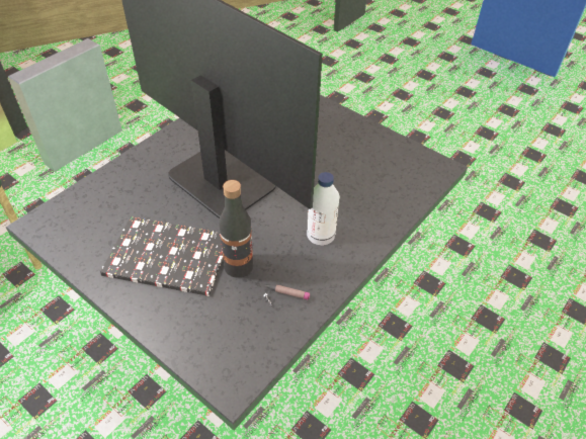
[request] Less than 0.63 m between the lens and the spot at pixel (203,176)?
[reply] no
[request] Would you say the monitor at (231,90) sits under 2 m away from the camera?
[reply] yes
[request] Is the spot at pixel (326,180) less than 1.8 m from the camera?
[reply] yes
